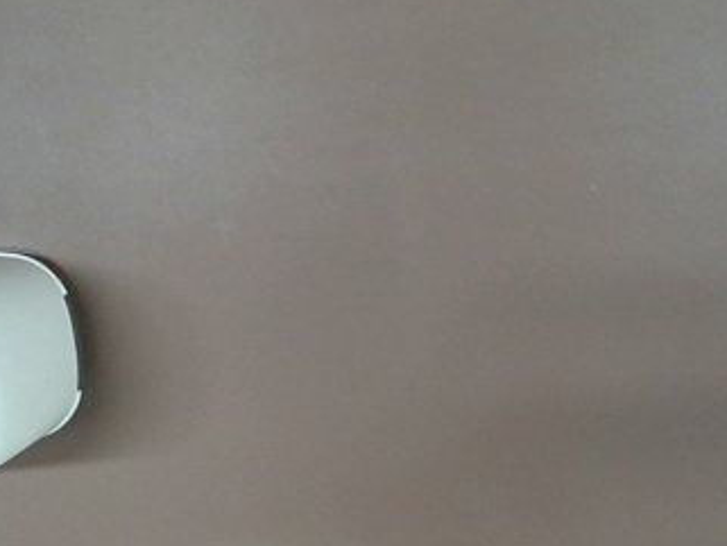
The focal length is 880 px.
Work out how far the spot at column 646, row 422 is from the camera's viewpoint. Answer in a sentence.
Answer:
The camera is separated from the spot at column 646, row 422 by 0.633 m.
Find the distance between the spot at column 476, row 420 and the spot at column 23, row 263. Answer in a sentence.
Answer:
The real-world distance between the spot at column 476, row 420 and the spot at column 23, row 263 is approximately 0.340 m.
0.8 m — is the spot at column 302, row 28 closer than that to the camera? Yes or no?
Answer:
Yes.
Does the spot at column 476, row 420 sit beyond the 2 m mark from the camera? Yes or no?
Answer:
No.
Give the depth of the spot at column 23, row 263 relative to the camera. Answer in a sentence.
Answer:
The spot at column 23, row 263 lies at roughly 0.611 m from the camera.
Tell me the distance from the viewpoint to the spot at column 542, row 472. Answer in a sentence.
Answer:
The camera is separated from the spot at column 542, row 472 by 0.637 m.
How far is the spot at column 517, row 465 from where the picture was taken? Answer in a sentence.
Answer:
The distance from the camera to the spot at column 517, row 465 comes out to 0.637 m.
